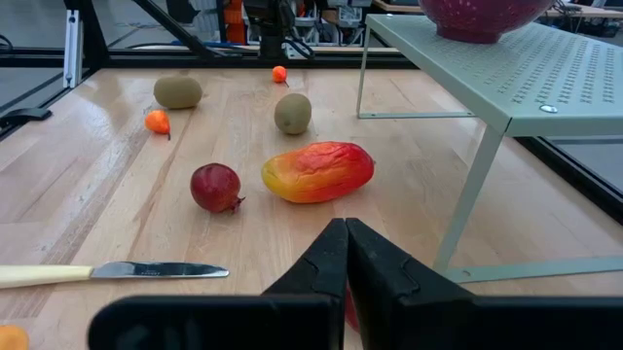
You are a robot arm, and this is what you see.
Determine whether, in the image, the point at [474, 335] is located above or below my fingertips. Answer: The point at [474, 335] appears below the fingertips in the image.
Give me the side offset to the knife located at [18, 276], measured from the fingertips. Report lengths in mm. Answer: Around 244mm left.
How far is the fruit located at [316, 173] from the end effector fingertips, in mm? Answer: 210mm, roughly.
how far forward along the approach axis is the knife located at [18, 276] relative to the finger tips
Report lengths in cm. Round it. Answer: About 10cm.
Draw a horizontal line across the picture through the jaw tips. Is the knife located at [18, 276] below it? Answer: Yes.
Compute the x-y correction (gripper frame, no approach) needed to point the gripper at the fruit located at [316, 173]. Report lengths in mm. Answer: Move 8mm left and 54mm down.
